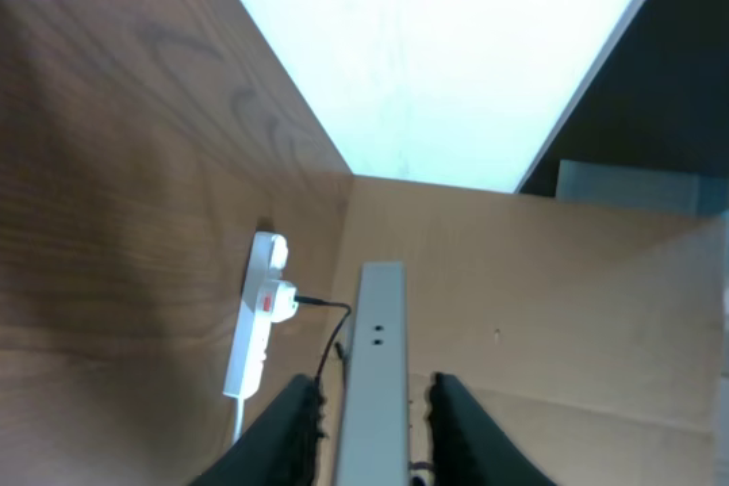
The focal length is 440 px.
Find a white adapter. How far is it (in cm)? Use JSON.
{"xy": [268, 305], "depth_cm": 52.2}
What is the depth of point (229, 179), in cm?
47.3
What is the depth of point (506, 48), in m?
0.440
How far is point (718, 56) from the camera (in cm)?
65.4
